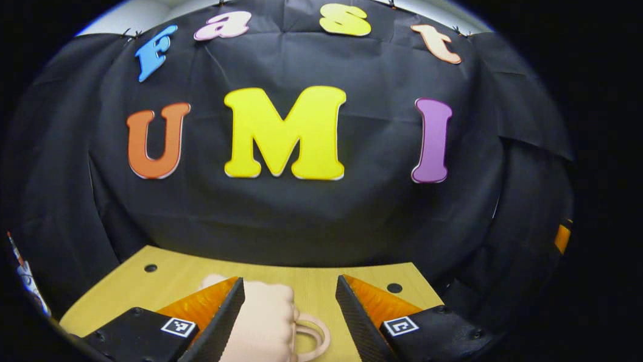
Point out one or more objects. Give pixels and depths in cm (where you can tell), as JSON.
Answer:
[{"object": "looped handle", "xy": [313, 339], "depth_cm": 26.7}, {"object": "suitcase", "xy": [262, 334]}]

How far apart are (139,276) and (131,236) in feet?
0.903

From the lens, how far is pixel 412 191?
523mm

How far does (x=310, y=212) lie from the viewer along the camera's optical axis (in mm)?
505

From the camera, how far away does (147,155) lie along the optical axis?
17.55 inches

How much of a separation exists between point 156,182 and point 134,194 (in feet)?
0.467

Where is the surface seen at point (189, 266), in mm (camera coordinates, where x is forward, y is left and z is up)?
(453, 408, -299)

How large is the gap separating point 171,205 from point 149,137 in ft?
0.918

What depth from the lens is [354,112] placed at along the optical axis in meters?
0.473

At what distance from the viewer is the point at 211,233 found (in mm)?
489

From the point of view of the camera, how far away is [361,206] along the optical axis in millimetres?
516

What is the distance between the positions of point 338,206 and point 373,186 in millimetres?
114

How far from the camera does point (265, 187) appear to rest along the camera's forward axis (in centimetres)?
48.7

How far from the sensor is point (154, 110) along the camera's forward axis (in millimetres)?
432

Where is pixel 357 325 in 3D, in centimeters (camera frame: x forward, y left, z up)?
(7.7, -2.4, -8.7)
